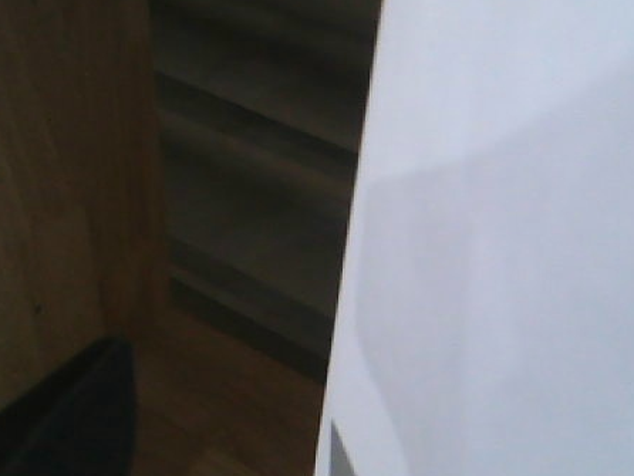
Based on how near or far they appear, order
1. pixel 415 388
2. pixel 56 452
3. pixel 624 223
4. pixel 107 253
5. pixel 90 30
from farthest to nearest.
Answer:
pixel 107 253 → pixel 90 30 → pixel 415 388 → pixel 624 223 → pixel 56 452

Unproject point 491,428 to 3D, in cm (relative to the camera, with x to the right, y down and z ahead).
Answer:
(3.9, 4.2, 15.6)

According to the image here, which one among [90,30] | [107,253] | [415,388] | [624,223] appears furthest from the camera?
[107,253]

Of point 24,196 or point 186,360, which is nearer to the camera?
point 24,196

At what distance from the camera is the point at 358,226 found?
0.170m

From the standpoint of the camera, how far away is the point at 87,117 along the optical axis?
0.538m

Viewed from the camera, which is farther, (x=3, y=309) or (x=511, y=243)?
(x=3, y=309)

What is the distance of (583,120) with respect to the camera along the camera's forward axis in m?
0.116

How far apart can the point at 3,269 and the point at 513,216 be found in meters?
0.467

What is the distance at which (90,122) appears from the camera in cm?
54.2

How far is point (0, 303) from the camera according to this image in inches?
20.90

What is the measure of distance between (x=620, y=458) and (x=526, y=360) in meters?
0.025

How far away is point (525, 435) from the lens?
0.491 ft

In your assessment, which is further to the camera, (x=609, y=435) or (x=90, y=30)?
(x=90, y=30)

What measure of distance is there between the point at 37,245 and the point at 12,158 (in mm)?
81

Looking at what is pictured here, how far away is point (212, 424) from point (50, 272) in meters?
0.203

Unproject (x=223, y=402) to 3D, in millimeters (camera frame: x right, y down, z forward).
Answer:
(-87, 155, 673)

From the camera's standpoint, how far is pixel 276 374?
0.703 meters

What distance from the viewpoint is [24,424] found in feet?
0.302

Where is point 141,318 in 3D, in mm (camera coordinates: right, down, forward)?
(-176, 81, 719)

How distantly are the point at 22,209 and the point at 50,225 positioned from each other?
3.6cm

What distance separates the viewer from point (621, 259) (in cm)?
12.1

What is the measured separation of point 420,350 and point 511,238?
0.042m
